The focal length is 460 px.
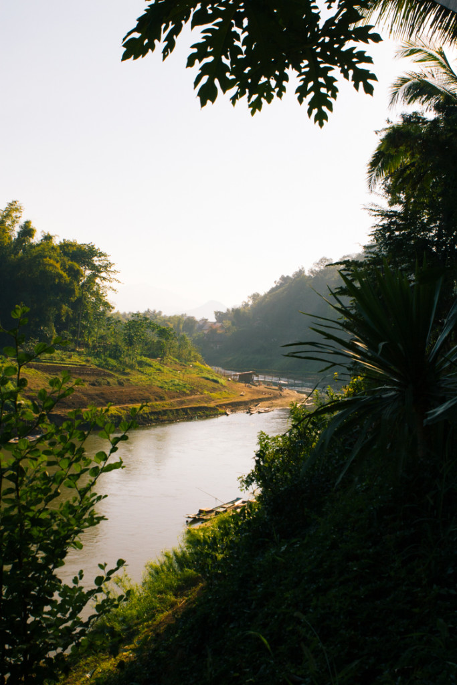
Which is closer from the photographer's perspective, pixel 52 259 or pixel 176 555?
pixel 176 555

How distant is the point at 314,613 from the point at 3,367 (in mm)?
1818

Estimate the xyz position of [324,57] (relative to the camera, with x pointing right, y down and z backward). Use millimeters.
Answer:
(406, -1207, -1970)

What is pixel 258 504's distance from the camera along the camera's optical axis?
4.60 metres

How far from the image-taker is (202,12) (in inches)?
67.1

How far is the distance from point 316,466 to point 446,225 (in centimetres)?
413

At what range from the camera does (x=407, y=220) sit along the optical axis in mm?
6707

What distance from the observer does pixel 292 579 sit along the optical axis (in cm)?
264

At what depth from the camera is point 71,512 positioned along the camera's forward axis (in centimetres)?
188

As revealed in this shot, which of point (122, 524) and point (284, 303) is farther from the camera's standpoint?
point (284, 303)

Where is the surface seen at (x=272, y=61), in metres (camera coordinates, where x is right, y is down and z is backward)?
(0.18, -1.15, -1.91)

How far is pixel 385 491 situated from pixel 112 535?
5.68 meters

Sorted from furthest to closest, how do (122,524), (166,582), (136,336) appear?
(136,336)
(122,524)
(166,582)

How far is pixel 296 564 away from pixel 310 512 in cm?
77

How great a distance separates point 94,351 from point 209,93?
22.4 meters

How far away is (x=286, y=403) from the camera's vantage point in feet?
78.7

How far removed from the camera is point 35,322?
23172 mm

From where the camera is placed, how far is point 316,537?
296 centimetres

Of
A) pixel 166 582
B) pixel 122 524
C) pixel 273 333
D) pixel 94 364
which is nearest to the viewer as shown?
pixel 166 582

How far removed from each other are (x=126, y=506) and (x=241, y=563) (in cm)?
572

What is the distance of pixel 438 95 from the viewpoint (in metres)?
7.70

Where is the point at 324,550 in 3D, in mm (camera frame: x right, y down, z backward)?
(550, 1195, -2672)
